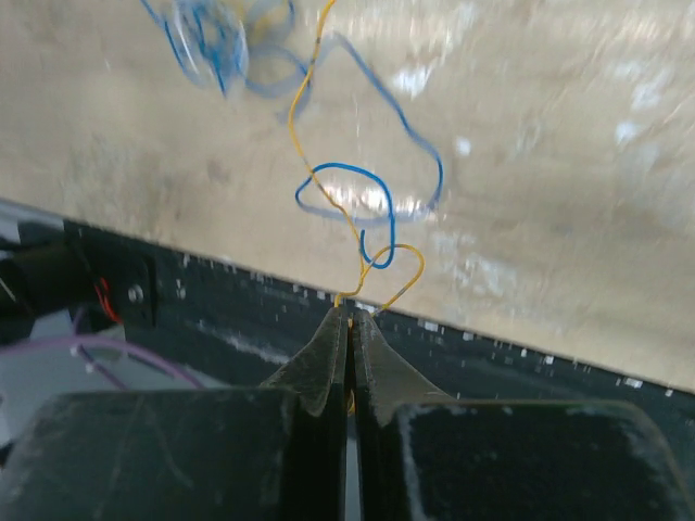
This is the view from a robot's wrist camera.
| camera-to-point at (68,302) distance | 38.5 centimetres |
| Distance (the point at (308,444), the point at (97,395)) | 2.3 centimetres |
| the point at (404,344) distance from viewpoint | 28.4 centimetres |
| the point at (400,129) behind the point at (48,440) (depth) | 21.7 centimetres |
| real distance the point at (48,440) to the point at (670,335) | 26.0 centimetres |
